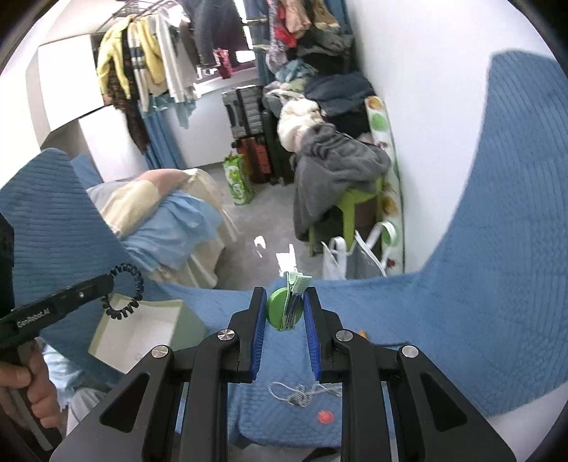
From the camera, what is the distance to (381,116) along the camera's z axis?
31.49 inches

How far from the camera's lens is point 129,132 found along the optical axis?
1319 millimetres

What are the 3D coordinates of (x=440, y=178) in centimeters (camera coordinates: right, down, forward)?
(42.7, -15.6, 45.5)

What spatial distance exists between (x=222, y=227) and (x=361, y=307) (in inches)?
31.35

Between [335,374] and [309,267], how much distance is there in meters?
1.010

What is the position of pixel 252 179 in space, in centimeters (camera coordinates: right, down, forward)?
(-24.5, -48.8, 179.7)

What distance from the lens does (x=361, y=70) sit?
1031 millimetres

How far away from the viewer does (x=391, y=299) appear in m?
0.417

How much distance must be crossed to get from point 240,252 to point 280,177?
2.515 feet

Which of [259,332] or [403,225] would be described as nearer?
[259,332]

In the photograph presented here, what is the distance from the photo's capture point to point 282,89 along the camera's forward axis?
123.0 cm

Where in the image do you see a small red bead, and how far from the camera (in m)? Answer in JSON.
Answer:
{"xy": [325, 417], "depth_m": 0.263}

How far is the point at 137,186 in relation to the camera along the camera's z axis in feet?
1.940

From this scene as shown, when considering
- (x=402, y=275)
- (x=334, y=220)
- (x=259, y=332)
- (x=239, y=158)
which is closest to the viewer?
(x=259, y=332)

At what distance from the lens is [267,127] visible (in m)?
1.427

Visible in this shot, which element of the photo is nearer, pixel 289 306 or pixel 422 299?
pixel 289 306

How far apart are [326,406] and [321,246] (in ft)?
2.684

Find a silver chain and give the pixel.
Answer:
(302, 391)

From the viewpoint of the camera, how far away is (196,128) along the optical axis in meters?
2.091

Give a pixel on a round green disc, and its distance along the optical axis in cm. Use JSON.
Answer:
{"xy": [280, 309], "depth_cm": 11.5}
